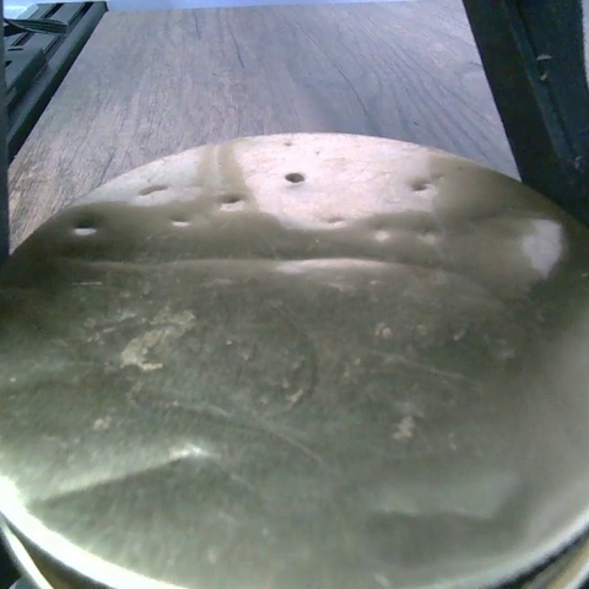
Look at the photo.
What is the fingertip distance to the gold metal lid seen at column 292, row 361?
around 2.1 inches

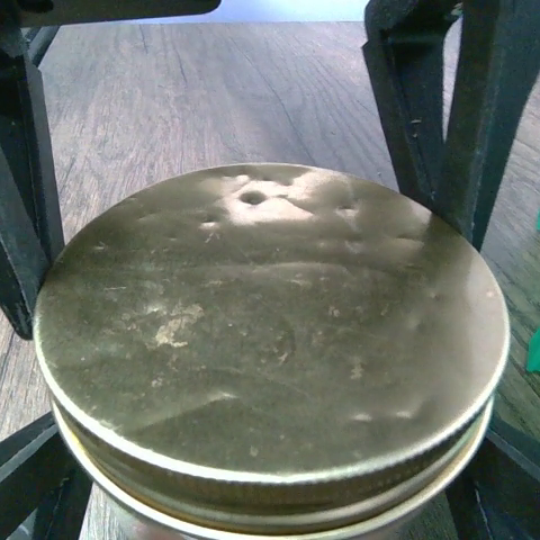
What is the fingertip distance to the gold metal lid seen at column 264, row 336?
around 1.5 inches

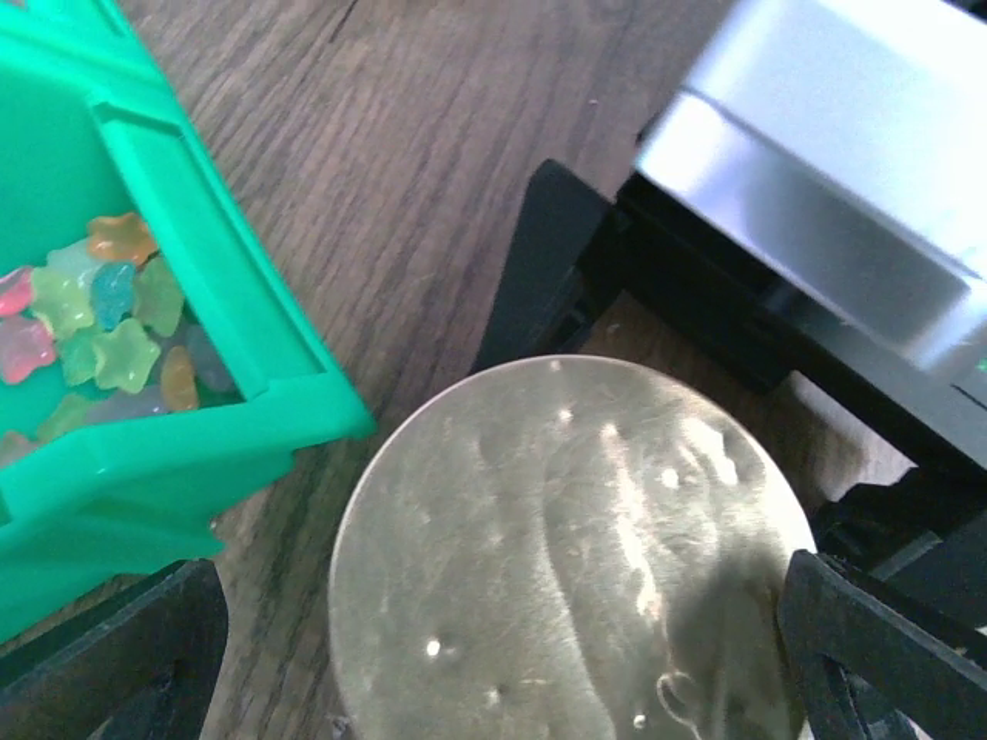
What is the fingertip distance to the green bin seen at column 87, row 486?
around 2.7 inches

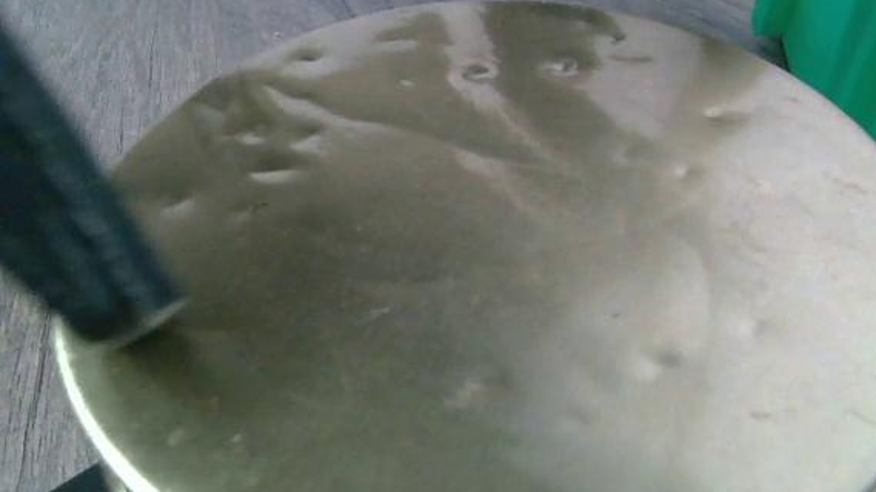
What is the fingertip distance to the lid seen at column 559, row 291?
around 2.1 inches

